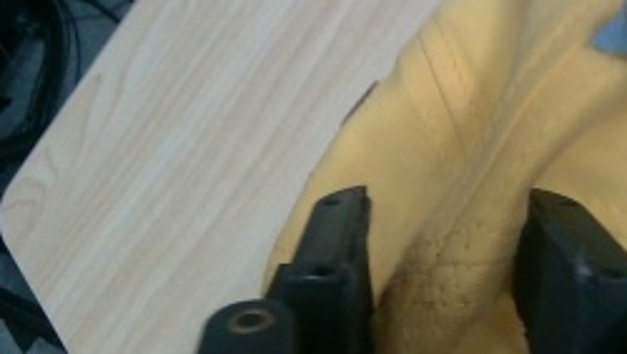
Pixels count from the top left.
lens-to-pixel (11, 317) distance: 44.9 inches
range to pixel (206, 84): 11.6 inches
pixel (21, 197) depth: 14.1 inches
